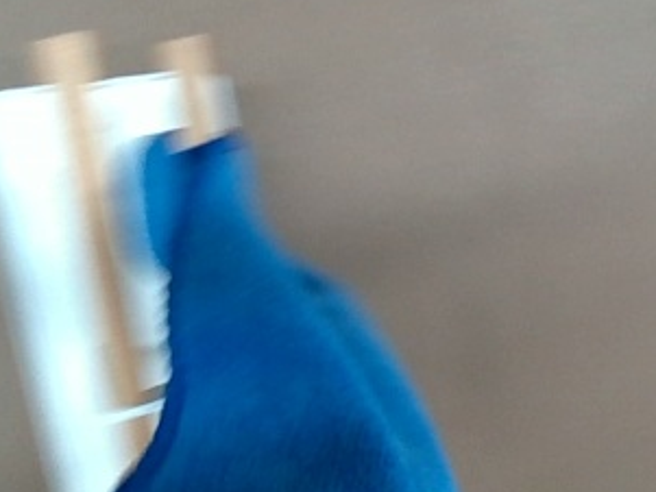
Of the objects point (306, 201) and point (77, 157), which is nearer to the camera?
point (77, 157)

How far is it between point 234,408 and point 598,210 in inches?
13.82

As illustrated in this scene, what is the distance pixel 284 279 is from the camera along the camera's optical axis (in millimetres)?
220

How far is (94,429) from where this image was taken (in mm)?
409

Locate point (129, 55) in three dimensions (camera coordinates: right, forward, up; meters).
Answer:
(-0.091, 0.414, 0.089)

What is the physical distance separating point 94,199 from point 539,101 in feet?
0.85

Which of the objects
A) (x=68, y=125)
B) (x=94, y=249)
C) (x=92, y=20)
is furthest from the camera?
(x=92, y=20)

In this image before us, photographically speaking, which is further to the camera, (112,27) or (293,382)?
(112,27)

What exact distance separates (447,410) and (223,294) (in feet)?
0.89

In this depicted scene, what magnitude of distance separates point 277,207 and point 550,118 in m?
0.17

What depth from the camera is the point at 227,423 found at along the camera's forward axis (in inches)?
7.58

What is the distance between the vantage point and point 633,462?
49.8cm

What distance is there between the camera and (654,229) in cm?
50.0

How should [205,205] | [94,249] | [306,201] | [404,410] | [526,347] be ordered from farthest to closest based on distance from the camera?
[526,347], [306,201], [94,249], [205,205], [404,410]

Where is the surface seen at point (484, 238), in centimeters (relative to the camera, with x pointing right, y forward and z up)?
(8.8, 46.7, 0.4)

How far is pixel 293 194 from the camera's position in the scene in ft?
1.43

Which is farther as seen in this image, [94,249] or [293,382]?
[94,249]

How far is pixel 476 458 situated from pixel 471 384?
0.139 ft

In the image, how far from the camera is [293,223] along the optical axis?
0.44 metres

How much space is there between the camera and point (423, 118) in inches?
17.95

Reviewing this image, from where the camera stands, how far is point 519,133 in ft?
1.55

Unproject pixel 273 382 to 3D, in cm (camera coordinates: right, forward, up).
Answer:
(-1.2, 19.2, -3.0)

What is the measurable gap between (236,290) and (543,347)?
30.2 cm
